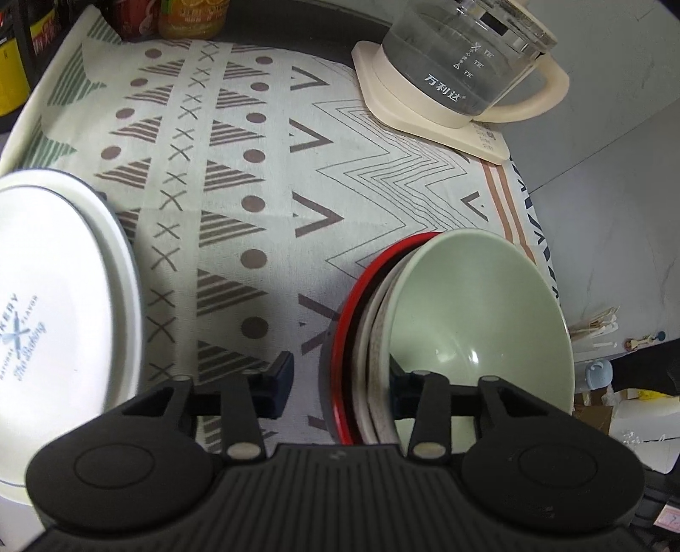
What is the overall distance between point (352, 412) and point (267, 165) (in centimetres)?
19.4

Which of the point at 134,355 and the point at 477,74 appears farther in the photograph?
the point at 477,74

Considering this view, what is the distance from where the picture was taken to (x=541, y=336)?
0.559ft

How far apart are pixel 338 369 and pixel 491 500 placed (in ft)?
0.28

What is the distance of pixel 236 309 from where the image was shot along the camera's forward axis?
0.19m

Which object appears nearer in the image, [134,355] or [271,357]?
[134,355]

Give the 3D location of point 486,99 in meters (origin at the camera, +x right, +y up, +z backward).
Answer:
(0.160, 0.195, -0.267)

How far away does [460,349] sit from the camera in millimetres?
205

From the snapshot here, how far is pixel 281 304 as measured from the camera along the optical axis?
0.21 meters

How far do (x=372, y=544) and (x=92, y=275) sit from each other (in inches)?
6.57

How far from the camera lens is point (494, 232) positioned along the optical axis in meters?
0.32

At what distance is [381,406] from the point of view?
104 millimetres

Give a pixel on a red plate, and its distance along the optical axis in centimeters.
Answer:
[361,292], 13.5 centimeters

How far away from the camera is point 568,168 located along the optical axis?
0.73 m

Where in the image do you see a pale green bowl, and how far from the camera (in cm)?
[480, 318], 19.5 cm

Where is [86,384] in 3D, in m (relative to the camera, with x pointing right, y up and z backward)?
(-0.133, -0.053, -0.123)

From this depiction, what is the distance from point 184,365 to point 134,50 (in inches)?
12.47

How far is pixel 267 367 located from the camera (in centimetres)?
19.2

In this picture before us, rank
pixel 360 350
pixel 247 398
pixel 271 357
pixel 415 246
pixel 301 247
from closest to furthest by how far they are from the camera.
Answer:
pixel 247 398, pixel 360 350, pixel 415 246, pixel 271 357, pixel 301 247
